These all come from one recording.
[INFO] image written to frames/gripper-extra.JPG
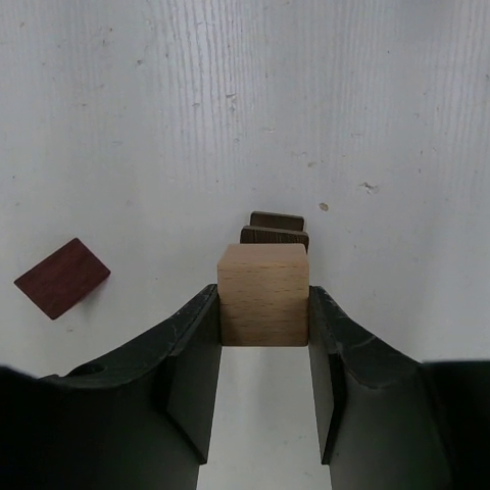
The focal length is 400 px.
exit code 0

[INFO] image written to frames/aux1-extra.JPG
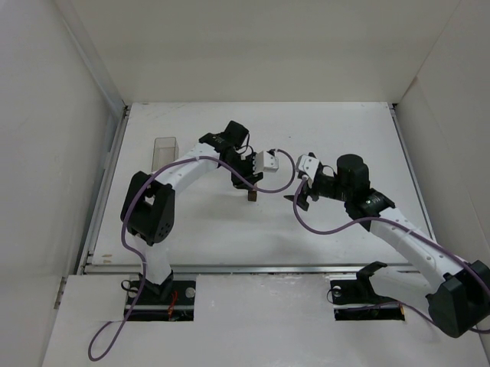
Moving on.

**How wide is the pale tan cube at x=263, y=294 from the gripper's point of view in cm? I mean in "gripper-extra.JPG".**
3.0 cm

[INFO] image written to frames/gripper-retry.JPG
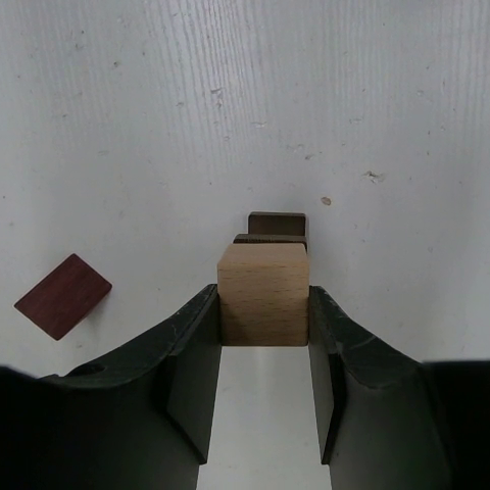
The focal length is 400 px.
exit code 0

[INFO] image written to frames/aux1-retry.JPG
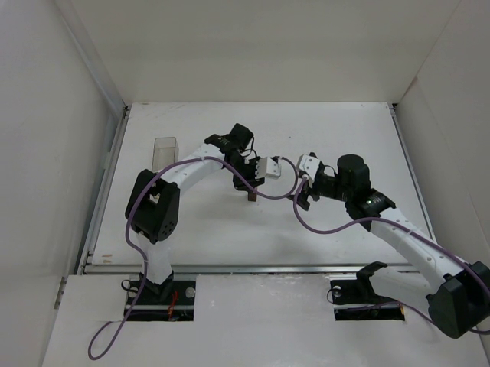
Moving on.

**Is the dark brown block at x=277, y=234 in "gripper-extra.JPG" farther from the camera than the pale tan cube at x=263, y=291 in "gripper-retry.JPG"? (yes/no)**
Yes

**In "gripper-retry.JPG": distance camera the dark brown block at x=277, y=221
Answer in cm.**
20.6 cm

